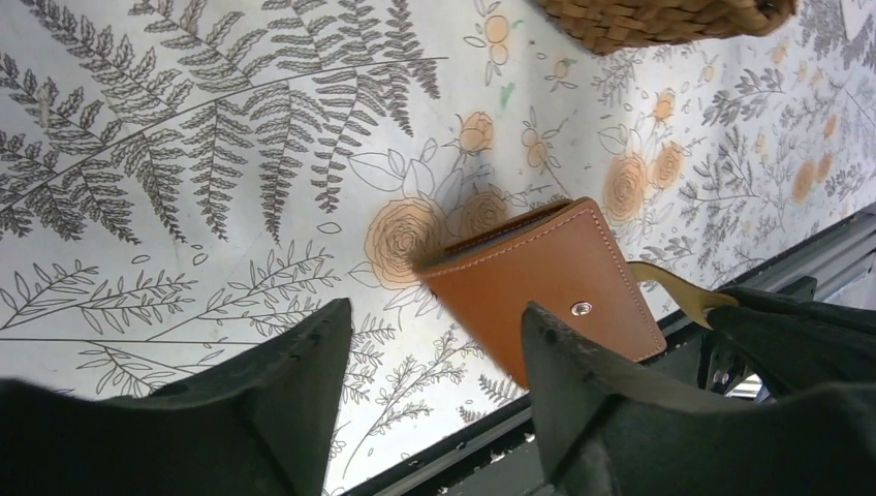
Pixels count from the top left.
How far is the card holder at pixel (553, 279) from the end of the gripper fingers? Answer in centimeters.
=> 5.6cm.
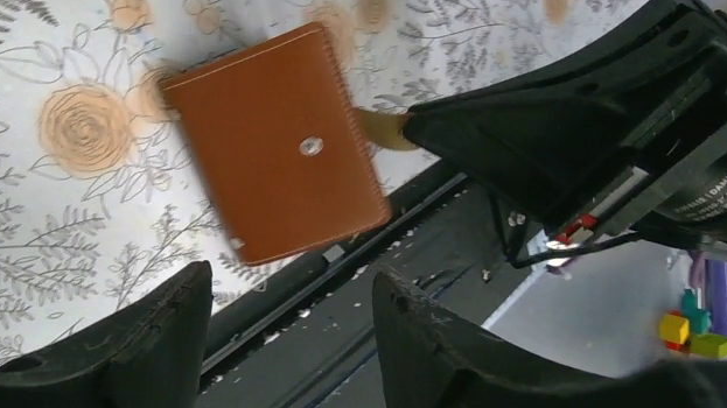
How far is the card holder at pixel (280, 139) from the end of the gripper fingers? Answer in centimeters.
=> 9.9cm.
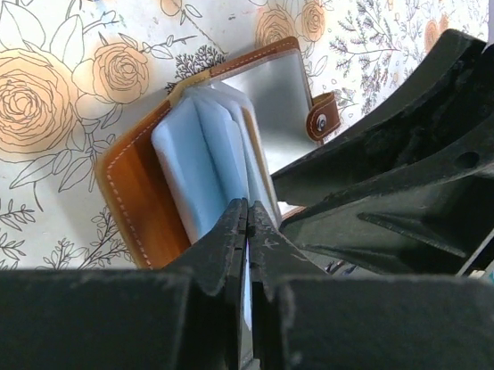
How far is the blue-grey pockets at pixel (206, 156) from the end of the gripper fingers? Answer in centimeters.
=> 2.6cm.
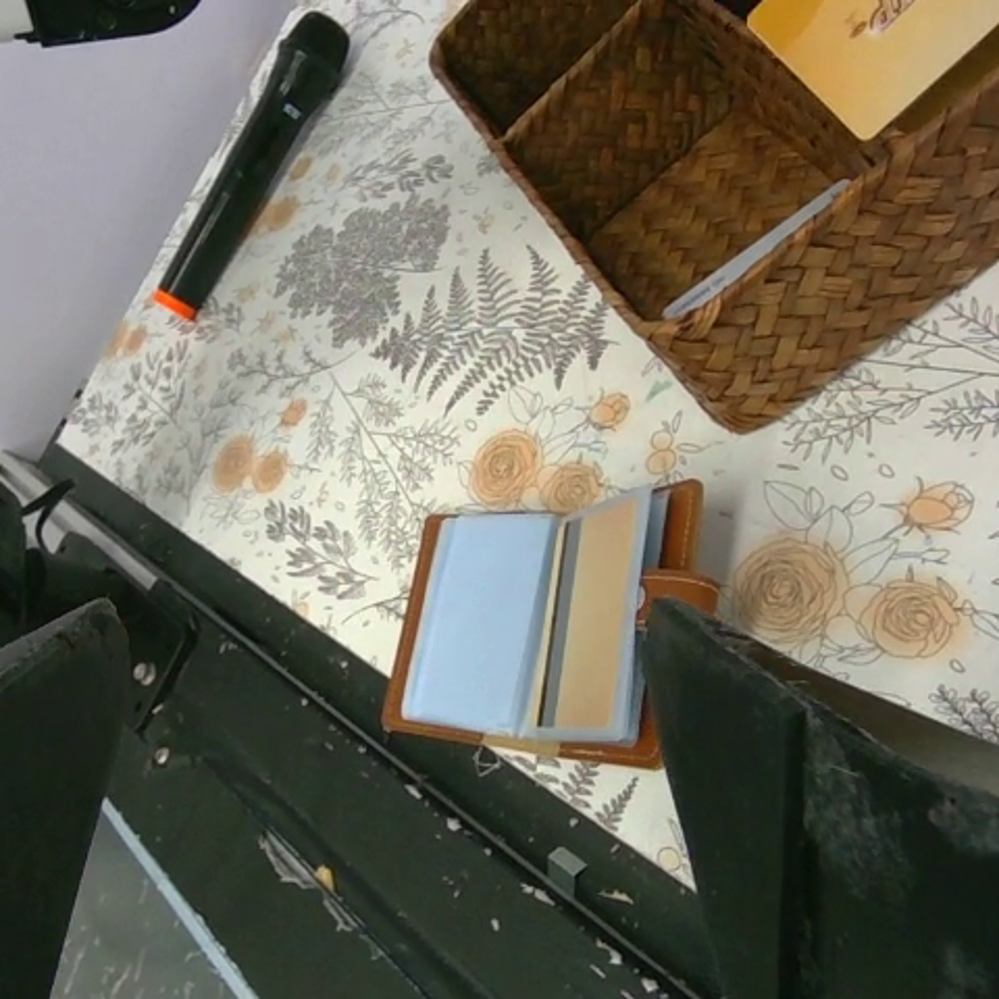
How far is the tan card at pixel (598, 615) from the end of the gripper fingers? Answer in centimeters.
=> 20.3cm.
